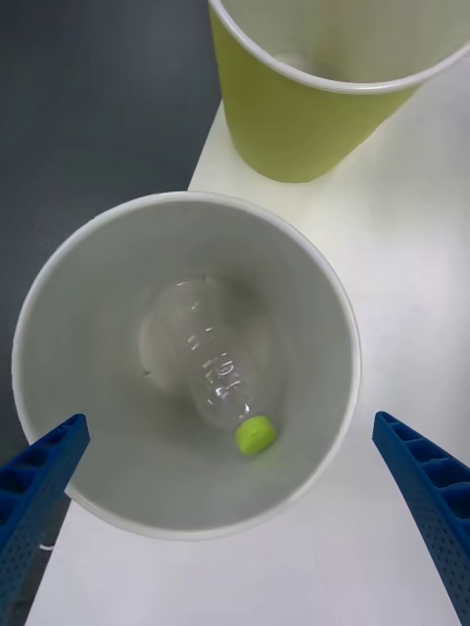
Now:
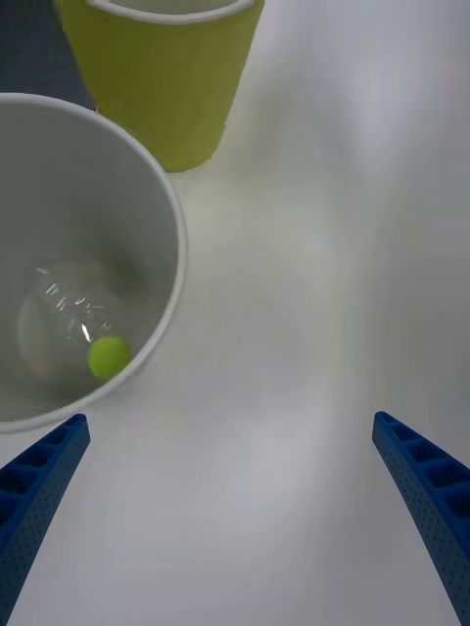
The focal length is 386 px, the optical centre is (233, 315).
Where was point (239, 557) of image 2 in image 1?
[324, 563]
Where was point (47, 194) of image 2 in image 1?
[191, 246]
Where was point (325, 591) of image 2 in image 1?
[398, 602]
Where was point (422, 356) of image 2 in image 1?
out of view
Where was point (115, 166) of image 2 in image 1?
[279, 253]
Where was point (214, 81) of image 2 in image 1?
[379, 120]
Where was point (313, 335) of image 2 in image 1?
[422, 371]
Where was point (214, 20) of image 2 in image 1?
[412, 85]
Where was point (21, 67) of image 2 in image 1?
[140, 48]
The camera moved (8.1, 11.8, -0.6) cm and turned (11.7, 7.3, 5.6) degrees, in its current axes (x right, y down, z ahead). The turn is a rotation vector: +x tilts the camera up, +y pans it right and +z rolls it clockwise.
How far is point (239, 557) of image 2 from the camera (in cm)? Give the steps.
In image 1: (324, 563)
Lens distortion: small
Without the rotation = (324, 563) rotated by (-11.7, -7.3, -5.6) degrees = (315, 673)
Disparity in y = 673 − 557 = 116 px
Pixels from centre = 673 − 315 = 358 px
Depth = (focal length × move down − pixels from centre × move ahead) / disparity = (386 × 11.8 − 358 × (-0.6)) / 116 = (4554.8 − (-214.8)) / 116 = 4769.6 / 116 = 41.1 cm
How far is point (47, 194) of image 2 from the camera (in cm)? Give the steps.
In image 1: (191, 246)
Lens distortion: small
Without the rotation = (191, 246) rotated by (-11.7, -7.3, -5.6) degrees = (138, 332)
Disparity in y = 332 − 194 = 138 px
Pixels from centre = 332 − 315 = 17 px
Depth = (focal length × move down − pixels from centre × move ahead) / disparity = (386 × 11.8 − 17 × (-0.6)) / 138 = (4554.8 − (-10.2)) / 138 = 4565 / 138 = 33.1 cm
